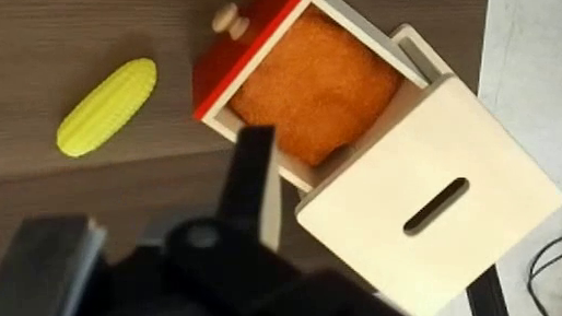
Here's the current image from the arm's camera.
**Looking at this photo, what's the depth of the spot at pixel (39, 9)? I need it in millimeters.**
The spot at pixel (39, 9) sits about 579 mm away.

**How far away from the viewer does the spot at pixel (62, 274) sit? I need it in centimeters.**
10.8 cm or so.

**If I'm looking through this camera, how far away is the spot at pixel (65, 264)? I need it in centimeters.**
About 11.0 cm.

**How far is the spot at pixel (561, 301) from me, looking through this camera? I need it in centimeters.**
It's roughly 190.8 cm from the lens.

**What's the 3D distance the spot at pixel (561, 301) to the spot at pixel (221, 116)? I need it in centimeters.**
Straight line: 157.3 cm.

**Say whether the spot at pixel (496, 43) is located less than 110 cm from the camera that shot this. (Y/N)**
N

